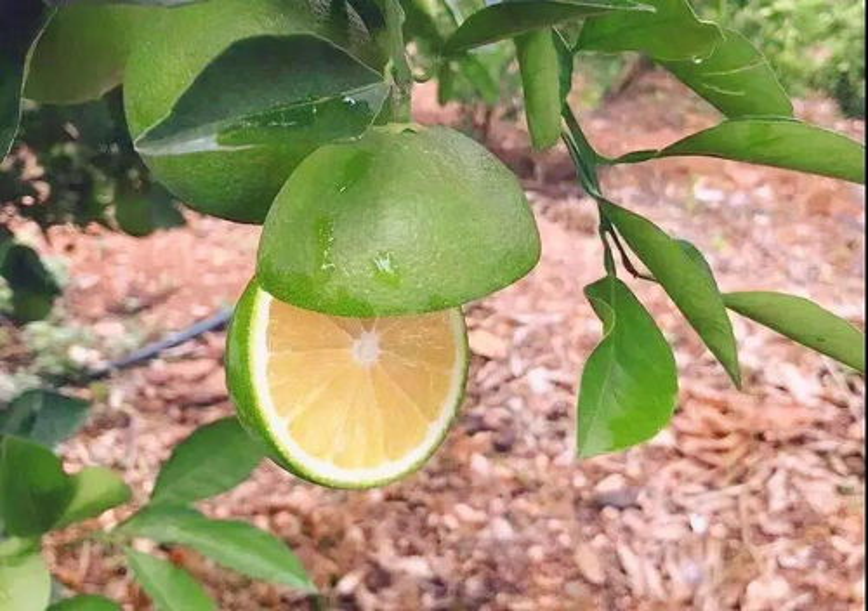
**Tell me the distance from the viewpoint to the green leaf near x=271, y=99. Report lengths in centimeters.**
45.6 centimeters from the camera.

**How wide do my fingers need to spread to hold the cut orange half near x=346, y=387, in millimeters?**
Around 72 millimeters, I'd say.

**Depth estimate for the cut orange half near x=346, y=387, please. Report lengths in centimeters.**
I'd say 62.1 centimeters.

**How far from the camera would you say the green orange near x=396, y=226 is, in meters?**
Looks like 0.492 meters.

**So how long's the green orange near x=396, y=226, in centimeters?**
Looks like 6.8 centimeters.

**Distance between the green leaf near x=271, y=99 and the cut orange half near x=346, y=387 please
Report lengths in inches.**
7.1 inches or so.

